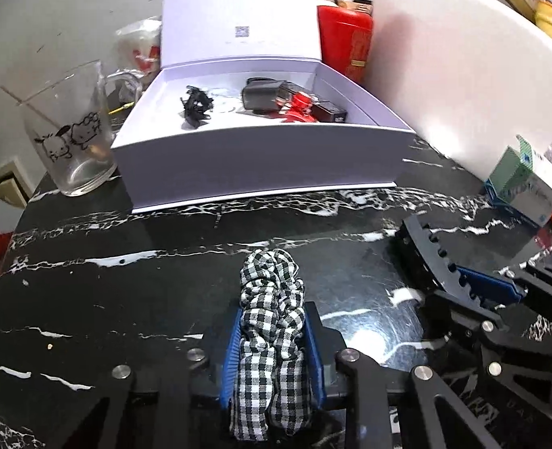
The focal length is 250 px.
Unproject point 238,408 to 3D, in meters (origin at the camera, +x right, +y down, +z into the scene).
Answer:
(-0.015, 0.074, 0.079)

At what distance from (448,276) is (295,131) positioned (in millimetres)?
135

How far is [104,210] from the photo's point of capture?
169 millimetres

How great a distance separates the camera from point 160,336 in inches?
4.44

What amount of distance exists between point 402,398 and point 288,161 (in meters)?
0.153

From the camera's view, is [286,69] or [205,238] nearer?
[205,238]

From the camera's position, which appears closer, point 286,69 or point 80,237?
point 80,237

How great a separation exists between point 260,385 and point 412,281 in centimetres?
12.1

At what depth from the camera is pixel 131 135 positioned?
0.517ft

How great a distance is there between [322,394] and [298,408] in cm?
3.0

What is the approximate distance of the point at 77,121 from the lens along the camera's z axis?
0.433 feet

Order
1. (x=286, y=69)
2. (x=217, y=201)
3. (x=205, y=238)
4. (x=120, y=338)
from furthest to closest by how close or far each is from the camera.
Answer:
(x=286, y=69) → (x=217, y=201) → (x=205, y=238) → (x=120, y=338)

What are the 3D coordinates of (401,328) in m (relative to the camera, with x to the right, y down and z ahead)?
(0.075, 0.061, 0.124)

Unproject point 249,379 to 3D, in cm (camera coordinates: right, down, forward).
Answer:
(-1.1, 6.2, 8.6)

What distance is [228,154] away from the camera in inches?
6.07

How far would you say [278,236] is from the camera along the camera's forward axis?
16.4cm

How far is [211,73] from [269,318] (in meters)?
0.325

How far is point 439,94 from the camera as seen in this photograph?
0.241m

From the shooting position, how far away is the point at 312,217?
6.95 inches

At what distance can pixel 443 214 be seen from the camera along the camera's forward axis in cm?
19.5

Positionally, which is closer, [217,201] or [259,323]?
[259,323]

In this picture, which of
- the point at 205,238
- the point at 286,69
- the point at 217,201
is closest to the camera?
the point at 205,238

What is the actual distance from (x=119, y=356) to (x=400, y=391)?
0.135m
